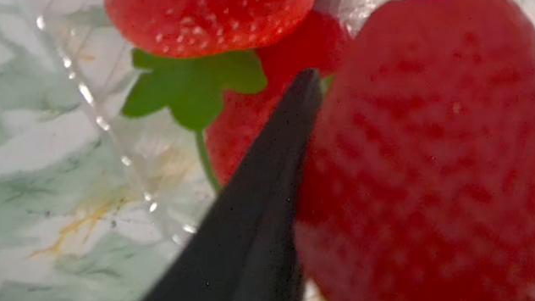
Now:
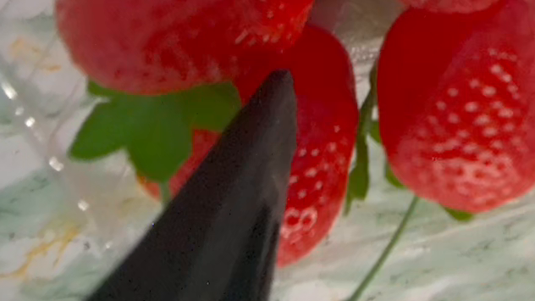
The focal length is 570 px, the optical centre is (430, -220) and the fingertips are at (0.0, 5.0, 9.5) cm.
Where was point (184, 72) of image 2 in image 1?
[215, 39]
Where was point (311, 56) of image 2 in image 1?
[311, 36]
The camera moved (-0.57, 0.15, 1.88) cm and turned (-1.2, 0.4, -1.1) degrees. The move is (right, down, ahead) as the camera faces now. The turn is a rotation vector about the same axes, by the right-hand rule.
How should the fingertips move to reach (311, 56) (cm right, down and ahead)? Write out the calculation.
In image 1: (311, 36)
Lens distortion: small, but non-square pixels can throw off triangulation
Estimated depth ≈ 10.8 cm
Right of the camera ≈ -2.3 cm
Down from the camera ≈ 4.9 cm
Offset = (right, down, depth) - fingertips = (-2.3, 4.9, 10.8) - (0.0, 5.0, 9.5) = (-2.3, -0.1, 1.3) cm
Would closing now pinch that exact spot? maybe
